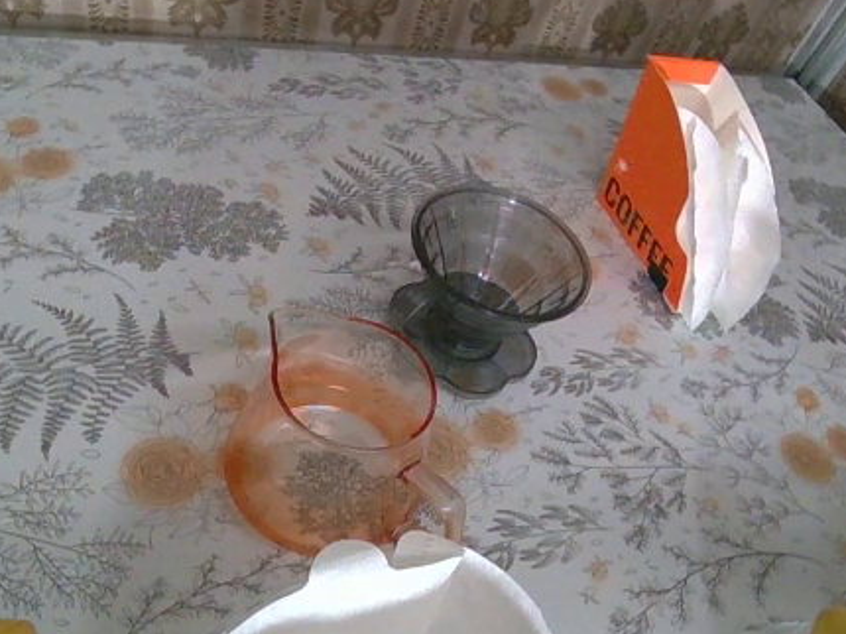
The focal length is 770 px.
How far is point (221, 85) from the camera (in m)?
0.588
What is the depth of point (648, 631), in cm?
40.0
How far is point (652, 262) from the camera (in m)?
0.571
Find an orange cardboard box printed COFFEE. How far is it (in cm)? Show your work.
Location: (689, 186)
Edges: (639, 88), (753, 301)
Size in the image = √((753 − 639)² + (301 − 88)²) = 242 px
True size ≈ 17.1 cm
Depth = focal length × true size / size in the image = 770 × 17.1 / 242 = 54.4 cm
